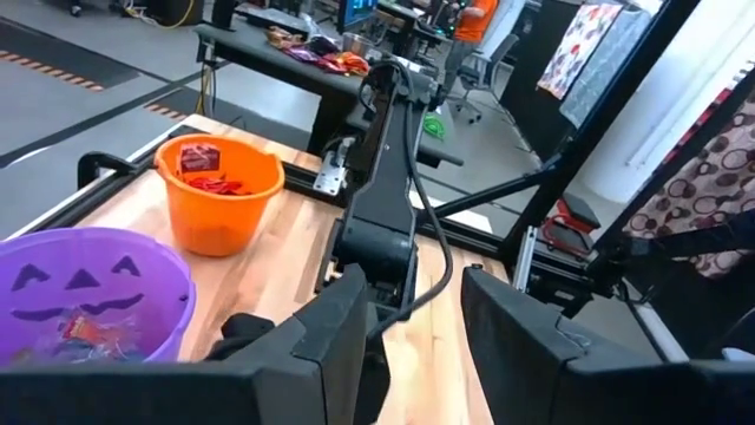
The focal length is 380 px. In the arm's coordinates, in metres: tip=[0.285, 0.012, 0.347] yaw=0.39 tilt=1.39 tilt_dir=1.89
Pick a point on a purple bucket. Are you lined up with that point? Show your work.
Purple bucket: at (100, 270)
Spot straight below the gripper: below the picture
Offset right in the picture ≈ -0.218 m
Offset up in the picture ≈ 0.217 m
Picture right, in the arm's axes = (cos(yaw), sin(yaw)) = (cos(0.39), sin(0.39)) = (0.925, 0.380)
Picture up, in the arm's axes = (-sin(yaw), cos(yaw)) = (-0.380, 0.925)
Move = offset right × picture right + offset up × picture up = -0.218 × (0.925, 0.380) + 0.217 × (-0.380, 0.925) = (-0.284, 0.118) m
Goal = tip + move = (0.285, 0.012) + (-0.284, 0.118) = (0.001, 0.130) m
Distance to move = √((-0.284)² + 0.118²) = 0.308 m
Lined up (within 0.02 m)? 0.308 ≥ 0.02, so no
